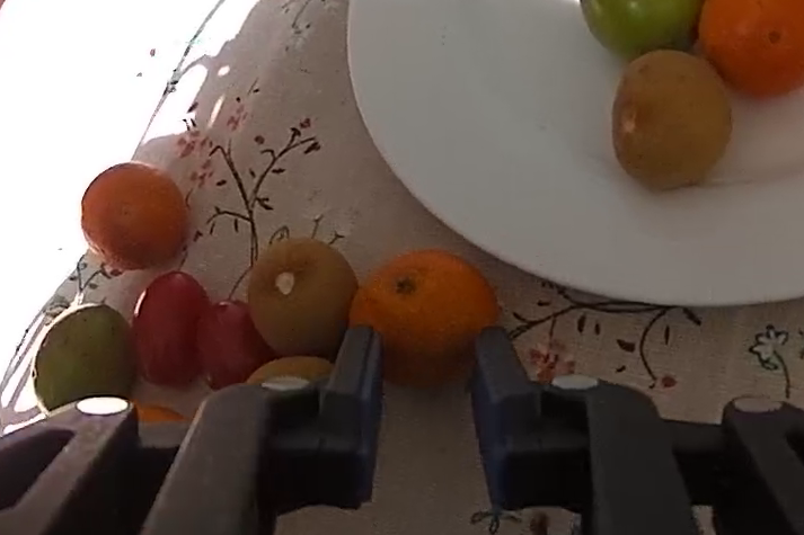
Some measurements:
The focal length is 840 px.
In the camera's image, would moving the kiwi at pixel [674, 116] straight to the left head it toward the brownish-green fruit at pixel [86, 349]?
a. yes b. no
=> a
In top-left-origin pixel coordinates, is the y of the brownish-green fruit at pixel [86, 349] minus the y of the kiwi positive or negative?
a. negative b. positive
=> b
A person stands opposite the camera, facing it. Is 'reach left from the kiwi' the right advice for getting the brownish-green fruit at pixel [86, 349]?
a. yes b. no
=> b
